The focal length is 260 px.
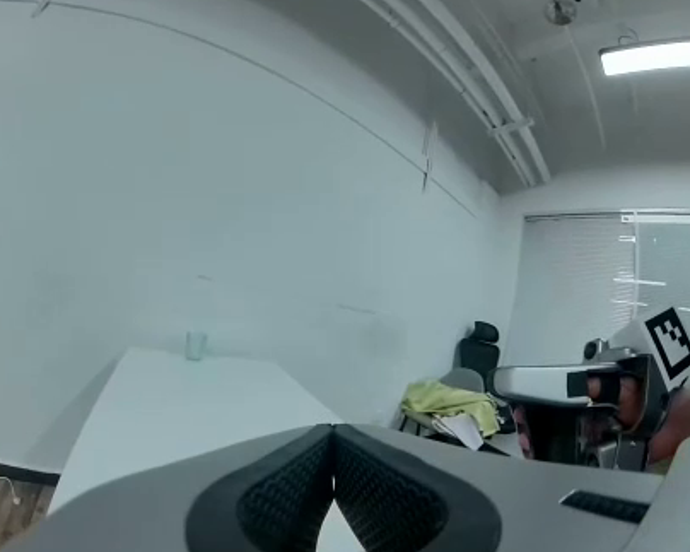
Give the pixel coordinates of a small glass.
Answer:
(193,346)

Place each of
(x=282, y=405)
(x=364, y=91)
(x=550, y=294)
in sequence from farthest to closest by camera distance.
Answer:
(x=550, y=294), (x=364, y=91), (x=282, y=405)

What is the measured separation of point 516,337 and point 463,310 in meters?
0.666

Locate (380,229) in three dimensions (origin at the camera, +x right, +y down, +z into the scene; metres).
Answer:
(0.208, -0.275, 1.529)

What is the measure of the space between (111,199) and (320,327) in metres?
1.071

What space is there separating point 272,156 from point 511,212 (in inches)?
100.38

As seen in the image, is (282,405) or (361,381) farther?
(361,381)

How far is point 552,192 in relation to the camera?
2.245m

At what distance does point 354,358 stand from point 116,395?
1.197m

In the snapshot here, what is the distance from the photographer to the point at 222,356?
3.250 ft

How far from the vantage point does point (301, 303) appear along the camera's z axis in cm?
122.4

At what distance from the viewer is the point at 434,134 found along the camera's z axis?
186.9cm

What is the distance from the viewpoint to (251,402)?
2.000 feet

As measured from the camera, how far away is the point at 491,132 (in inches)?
72.93

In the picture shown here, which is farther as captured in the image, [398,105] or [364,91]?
[398,105]

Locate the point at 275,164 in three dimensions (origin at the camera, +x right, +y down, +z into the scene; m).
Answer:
(-0.311, -0.516, 1.126)

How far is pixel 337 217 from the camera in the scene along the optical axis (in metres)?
1.342

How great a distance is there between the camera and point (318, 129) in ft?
4.122
